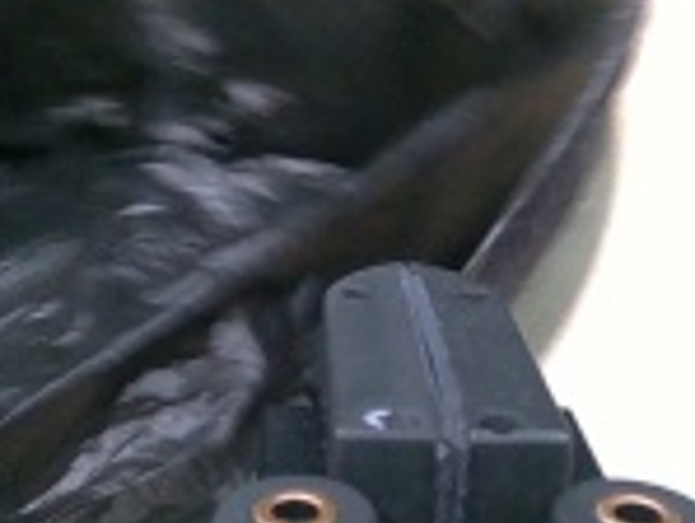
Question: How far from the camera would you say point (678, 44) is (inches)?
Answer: around 19.7 inches

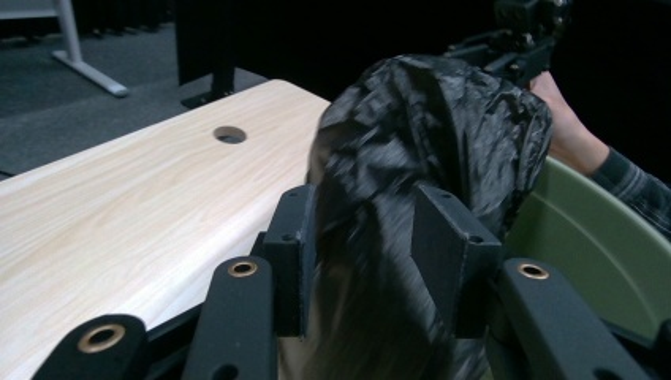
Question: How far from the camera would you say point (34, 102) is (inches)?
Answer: around 58.0 inches

